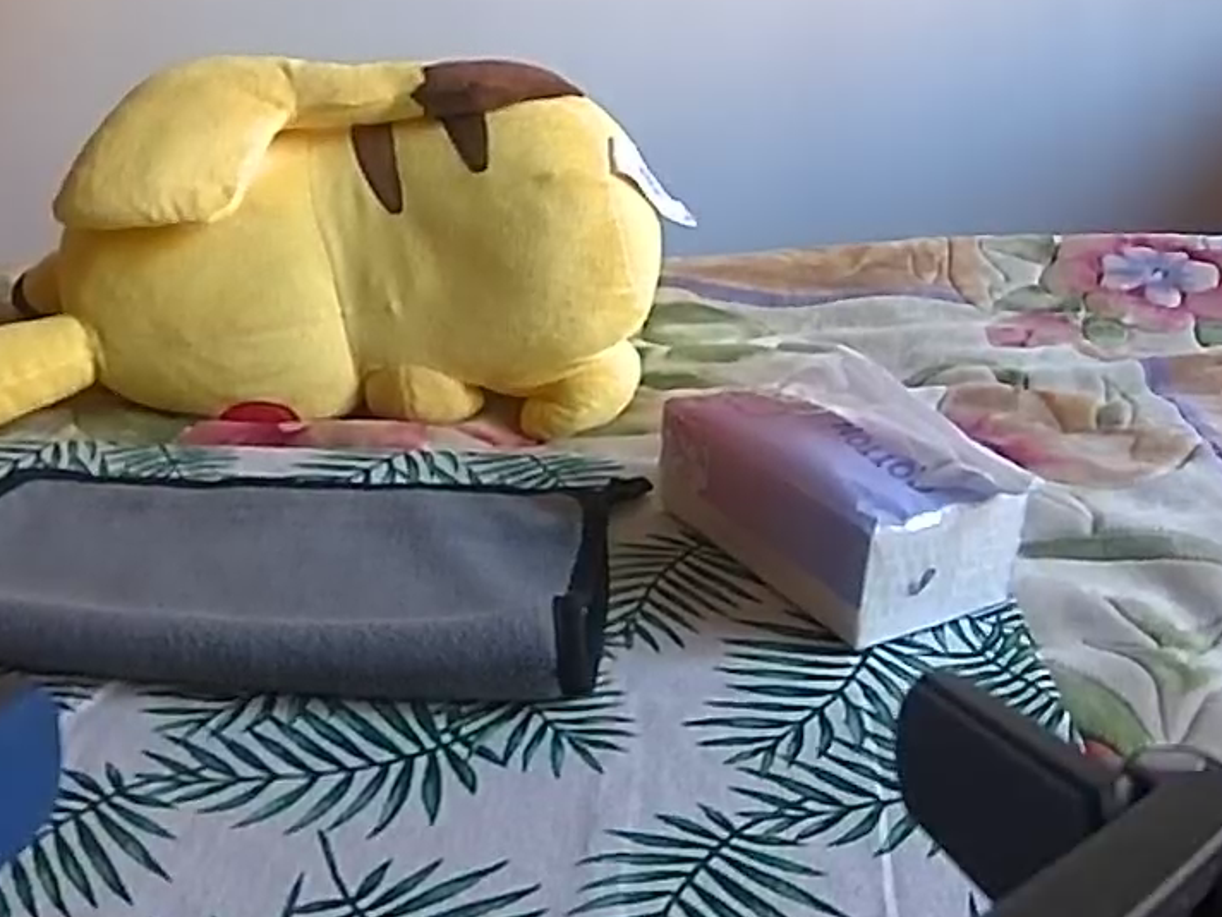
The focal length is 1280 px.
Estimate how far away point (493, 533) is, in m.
0.57
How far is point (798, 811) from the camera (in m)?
0.39
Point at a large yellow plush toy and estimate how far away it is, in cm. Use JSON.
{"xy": [321, 241], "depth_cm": 77.0}
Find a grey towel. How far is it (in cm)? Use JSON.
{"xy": [235, 589], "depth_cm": 51.5}
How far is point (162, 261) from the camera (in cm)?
75.3
